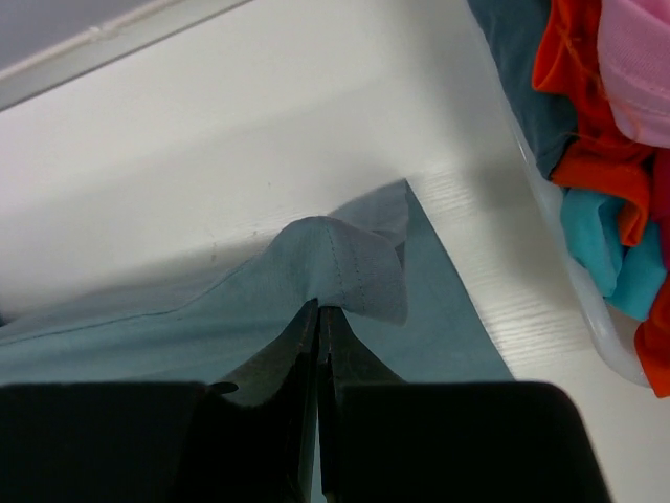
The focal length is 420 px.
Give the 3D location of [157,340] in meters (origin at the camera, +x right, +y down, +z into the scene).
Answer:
(-0.163, 0.078, 0.375)

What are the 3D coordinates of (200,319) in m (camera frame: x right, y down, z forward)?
(-0.119, 0.056, 0.359)

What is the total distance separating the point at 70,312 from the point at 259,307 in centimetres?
21.1

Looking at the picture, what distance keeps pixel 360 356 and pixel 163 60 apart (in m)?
0.373

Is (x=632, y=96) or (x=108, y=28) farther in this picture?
(x=108, y=28)

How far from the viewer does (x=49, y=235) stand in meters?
0.404

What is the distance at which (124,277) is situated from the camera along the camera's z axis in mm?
396

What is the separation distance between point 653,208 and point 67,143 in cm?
45.8

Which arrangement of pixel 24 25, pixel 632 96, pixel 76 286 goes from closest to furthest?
pixel 632 96 < pixel 24 25 < pixel 76 286

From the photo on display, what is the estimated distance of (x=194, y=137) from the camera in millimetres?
370

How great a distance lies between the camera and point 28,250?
409 mm

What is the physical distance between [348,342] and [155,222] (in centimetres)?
33.5

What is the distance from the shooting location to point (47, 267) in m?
0.408

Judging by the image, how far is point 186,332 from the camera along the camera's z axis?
366 mm

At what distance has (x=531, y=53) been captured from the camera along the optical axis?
0.188 metres

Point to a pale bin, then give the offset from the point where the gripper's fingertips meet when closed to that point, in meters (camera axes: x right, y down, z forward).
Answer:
(595, 312), offset (0.156, 0.015, 0.090)

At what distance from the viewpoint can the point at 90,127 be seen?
38.4 cm

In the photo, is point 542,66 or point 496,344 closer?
point 542,66
